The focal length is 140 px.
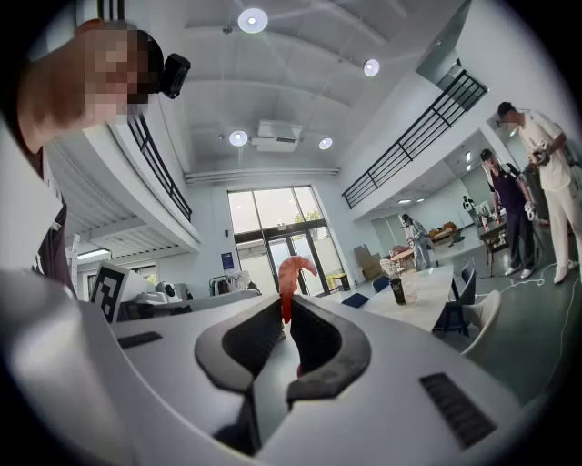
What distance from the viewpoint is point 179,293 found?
2.49 meters

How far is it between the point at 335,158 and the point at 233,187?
465.1 cm

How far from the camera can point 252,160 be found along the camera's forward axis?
4898 mm

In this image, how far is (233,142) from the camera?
3.40 m

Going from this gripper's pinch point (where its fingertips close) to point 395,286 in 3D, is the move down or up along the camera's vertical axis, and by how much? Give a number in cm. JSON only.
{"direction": "down", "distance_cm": 33.3}

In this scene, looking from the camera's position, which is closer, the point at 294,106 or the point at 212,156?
the point at 294,106

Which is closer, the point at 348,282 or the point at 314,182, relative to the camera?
the point at 348,282

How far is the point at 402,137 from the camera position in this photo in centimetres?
292.3

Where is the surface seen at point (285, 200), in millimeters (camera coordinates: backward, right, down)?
(-5196, -136, -1101)

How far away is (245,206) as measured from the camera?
15.107 ft

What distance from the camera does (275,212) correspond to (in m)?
4.90

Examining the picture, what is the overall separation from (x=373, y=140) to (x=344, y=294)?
17.414ft

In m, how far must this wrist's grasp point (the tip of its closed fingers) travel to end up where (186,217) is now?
4.36

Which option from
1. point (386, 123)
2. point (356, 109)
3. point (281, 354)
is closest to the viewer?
point (281, 354)

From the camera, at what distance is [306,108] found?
3.83 meters

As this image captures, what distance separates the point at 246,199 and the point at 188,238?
8.063 ft

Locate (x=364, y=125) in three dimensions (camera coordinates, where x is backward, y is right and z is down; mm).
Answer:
(-3926, 2764, -3810)

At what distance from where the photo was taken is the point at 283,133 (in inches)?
141.37

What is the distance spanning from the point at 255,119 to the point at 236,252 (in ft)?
13.87

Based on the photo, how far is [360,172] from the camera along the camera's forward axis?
4.78m

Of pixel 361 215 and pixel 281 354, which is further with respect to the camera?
pixel 361 215

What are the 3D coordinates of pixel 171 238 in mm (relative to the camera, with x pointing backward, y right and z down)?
(-2216, -2305, 172)

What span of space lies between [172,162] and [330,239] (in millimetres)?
5701

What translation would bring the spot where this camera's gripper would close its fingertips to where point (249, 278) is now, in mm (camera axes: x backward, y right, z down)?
(-3280, -1008, 1217)

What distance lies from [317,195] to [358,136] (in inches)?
113.63

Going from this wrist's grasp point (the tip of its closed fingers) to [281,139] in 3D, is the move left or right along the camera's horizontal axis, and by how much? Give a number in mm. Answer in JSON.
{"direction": "left", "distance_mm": 199}

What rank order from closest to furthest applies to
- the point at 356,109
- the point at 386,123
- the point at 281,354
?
the point at 281,354
the point at 386,123
the point at 356,109
